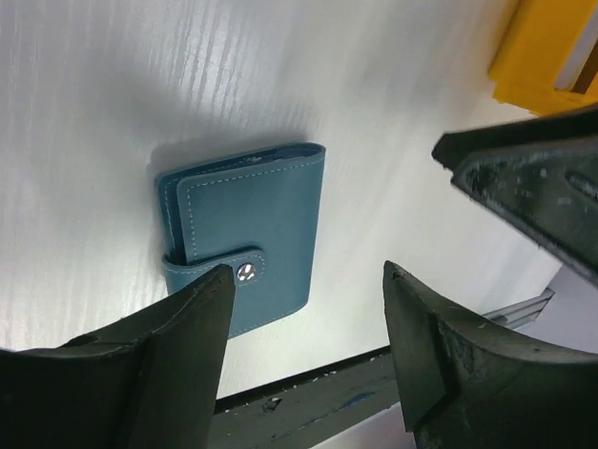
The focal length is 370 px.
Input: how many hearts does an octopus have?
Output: An octopus has three hearts.
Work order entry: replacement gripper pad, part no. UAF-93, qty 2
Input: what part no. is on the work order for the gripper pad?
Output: UAF-93
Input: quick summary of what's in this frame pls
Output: A blue snap-closure wallet or card holder lies on a pale surface, with black gripper parts in front and a yellow-orange object in the top right corner.
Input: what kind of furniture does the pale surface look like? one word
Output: Table
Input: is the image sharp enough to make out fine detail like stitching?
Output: Yes, it's a little soft and grainy, but the stitching is still visible.
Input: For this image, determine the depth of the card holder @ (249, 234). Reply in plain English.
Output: About 6.8in from the camera.
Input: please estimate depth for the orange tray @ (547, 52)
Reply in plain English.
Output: I'd estimate 8.5in.
